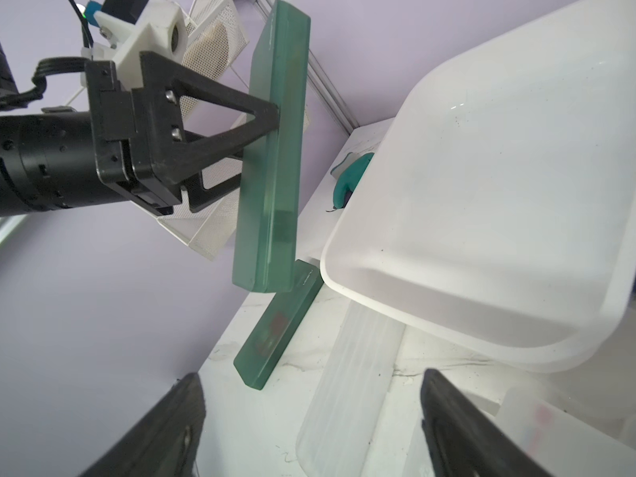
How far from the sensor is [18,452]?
451mm

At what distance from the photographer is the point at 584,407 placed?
196mm

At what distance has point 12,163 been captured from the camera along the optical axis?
0.14 metres

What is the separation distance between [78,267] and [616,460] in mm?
666

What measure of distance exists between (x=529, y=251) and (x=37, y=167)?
372mm

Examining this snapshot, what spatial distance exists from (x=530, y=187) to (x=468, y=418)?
11.49 inches

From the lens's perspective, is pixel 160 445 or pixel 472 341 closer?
pixel 160 445

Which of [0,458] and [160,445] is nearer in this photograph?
[160,445]

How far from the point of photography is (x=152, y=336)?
54.9 cm

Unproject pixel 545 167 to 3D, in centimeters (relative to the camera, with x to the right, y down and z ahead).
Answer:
(23.4, -6.8, 28.3)

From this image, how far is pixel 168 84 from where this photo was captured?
14.5 cm

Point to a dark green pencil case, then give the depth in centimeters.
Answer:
[274, 185], 17.5 centimeters

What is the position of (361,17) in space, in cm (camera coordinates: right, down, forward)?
(8.1, -39.2, 50.4)

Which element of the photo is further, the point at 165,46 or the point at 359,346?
the point at 359,346

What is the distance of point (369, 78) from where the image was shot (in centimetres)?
60.1

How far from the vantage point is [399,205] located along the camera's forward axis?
0.39 m

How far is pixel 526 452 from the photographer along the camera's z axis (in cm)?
17.3

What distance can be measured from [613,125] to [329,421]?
397mm
